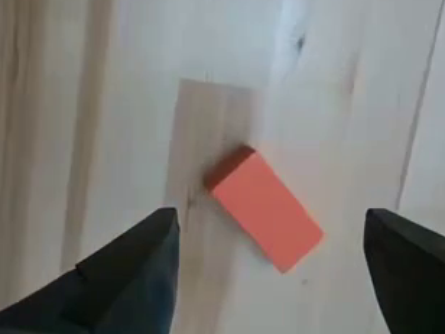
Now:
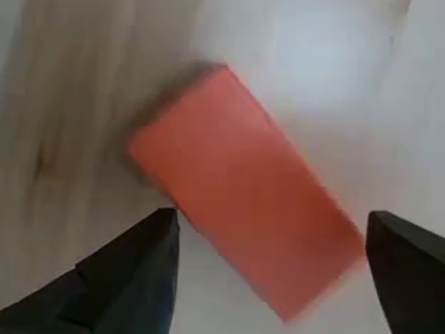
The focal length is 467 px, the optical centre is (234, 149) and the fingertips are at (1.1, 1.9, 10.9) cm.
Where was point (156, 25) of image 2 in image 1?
[235, 125]
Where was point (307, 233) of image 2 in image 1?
[295, 228]
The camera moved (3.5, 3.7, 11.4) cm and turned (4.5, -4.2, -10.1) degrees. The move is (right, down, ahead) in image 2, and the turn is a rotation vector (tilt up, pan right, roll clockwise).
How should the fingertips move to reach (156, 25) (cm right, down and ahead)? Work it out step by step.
In image 1: (235, 125)
Lens distortion: small
Corrected for the turn = (235, 125) rotated by (-4.5, 4.2, 10.1) degrees = (270, 165)
Disparity in y = 165 - 25 = 140 px
Pixels from centre = 165 - 149 = 16 px
Depth = (focal length * move down - pixels from centre * move ahead) / disparity = (467 * 3.7 - 16 * 11.4) / 140 = (1727.9 - 182.4) / 140 = 1545.5 / 140 = 11.0 cm
Right of the camera = (x - centre x) * depth / focal length = (156 - 234) * 11.0 / 467 = -1.8 cm
Down from the camera = (y - centre y) * depth / focal length = (25 - 149) * 11.0 / 467 = -2.9 cm
From the fingertips = (right, down, depth) - fingertips = (-1.8, -2.9, 11.0) - (1.1, 1.9, 10.9) = (-2.9, -4.8, 0.1) cm
Would closing now pinch that exact spot? no
